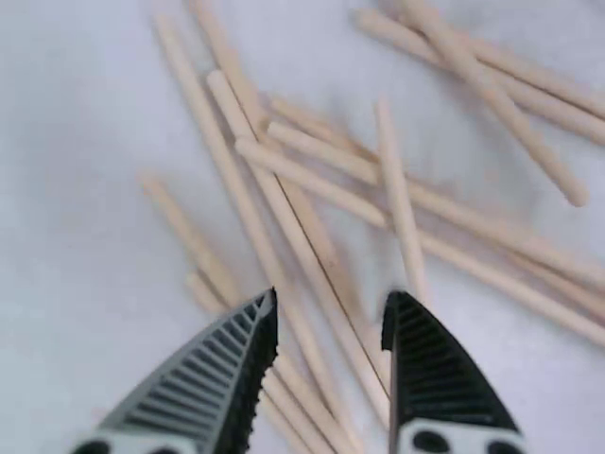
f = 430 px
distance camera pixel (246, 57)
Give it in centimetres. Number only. 13.2
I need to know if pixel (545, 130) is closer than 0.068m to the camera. nope
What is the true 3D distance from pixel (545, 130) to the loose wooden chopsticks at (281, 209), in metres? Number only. 0.084
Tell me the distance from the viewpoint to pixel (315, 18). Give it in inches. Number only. 5.1
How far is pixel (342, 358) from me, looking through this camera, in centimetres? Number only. 14.4
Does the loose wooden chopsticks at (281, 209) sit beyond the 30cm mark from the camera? nope
